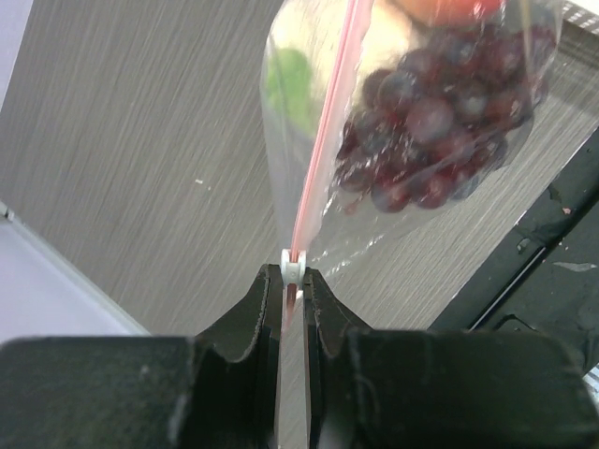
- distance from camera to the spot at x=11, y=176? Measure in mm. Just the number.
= 594
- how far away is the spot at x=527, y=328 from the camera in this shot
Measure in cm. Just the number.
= 37.2
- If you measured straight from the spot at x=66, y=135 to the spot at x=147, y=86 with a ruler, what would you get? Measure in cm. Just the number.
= 16.3
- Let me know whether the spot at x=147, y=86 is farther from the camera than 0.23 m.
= Yes
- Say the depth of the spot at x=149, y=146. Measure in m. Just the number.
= 0.499
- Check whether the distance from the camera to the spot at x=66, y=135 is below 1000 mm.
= Yes
